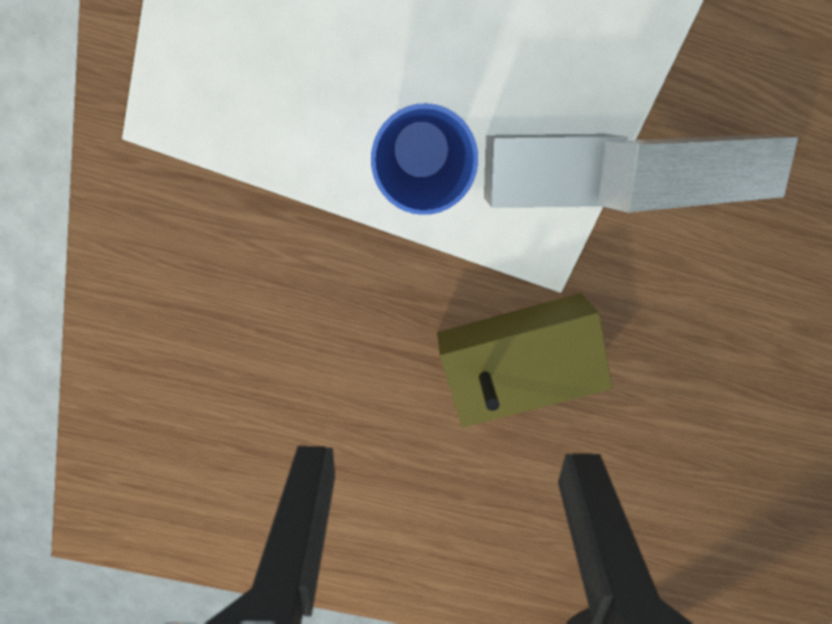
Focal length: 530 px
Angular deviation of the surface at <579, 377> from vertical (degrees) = 90°
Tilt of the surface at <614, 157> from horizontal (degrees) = 70°
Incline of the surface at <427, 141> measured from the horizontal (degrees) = 0°
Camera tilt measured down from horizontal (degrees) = 69°
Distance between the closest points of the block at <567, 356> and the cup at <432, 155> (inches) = 5 in
